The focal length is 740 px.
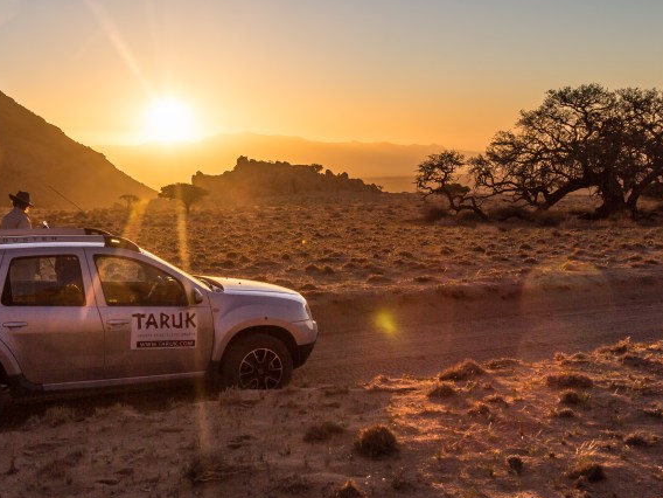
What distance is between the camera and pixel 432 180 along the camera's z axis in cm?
5012

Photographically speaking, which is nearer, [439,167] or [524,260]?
[524,260]

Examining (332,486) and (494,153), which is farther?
(494,153)

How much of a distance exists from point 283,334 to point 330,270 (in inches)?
420

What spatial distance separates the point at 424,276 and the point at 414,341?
6.28 m

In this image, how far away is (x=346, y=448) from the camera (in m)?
6.51

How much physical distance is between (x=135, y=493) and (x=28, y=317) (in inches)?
102

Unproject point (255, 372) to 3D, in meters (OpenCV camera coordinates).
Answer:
(-0.86, 1.38, 8.32)

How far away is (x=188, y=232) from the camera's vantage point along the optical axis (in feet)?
114

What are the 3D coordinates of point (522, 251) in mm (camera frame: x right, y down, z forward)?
(5930, 89, 23816)

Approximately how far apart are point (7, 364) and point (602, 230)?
30.4 meters

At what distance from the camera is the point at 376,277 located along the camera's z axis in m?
17.9

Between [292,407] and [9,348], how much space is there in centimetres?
290

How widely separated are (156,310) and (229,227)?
1186 inches

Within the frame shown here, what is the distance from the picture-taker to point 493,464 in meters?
6.13

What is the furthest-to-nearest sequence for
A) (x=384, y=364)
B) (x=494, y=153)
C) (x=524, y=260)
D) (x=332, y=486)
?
1. (x=494, y=153)
2. (x=524, y=260)
3. (x=384, y=364)
4. (x=332, y=486)

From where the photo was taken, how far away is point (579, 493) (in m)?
5.55

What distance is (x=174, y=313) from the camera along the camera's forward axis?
7816 mm

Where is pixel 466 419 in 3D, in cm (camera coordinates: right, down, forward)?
(130, 165, 738)

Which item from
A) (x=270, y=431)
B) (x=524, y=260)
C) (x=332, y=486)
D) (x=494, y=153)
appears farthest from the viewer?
(x=494, y=153)

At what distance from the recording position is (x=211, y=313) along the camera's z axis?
796 cm

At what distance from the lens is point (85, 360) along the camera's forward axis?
7.47m
